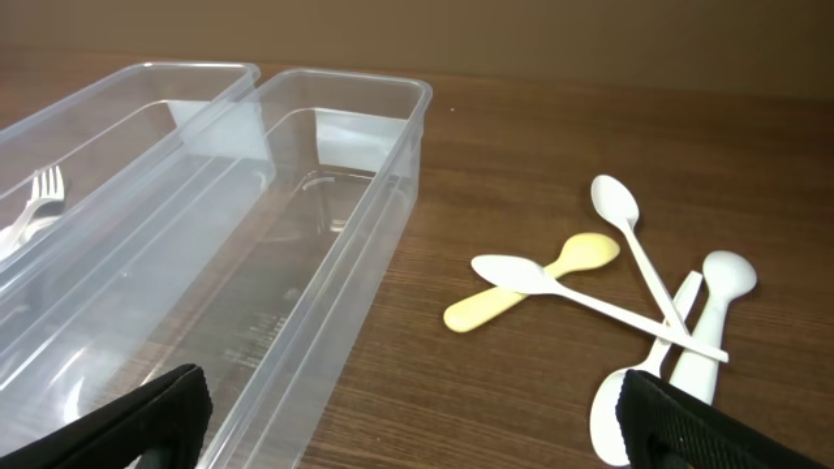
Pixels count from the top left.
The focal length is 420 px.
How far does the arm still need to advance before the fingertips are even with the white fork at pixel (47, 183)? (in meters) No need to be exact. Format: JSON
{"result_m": 0.24}
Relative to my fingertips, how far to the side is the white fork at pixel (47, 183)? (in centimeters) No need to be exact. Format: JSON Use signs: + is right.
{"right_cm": -29}
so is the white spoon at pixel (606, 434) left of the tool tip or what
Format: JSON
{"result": false}
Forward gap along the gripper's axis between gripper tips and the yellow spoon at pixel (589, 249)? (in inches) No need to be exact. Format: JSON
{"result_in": 9}
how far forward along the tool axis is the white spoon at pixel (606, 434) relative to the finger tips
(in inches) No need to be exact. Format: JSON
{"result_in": 4}
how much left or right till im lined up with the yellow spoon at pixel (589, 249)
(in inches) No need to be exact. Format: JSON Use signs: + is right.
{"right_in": 5}
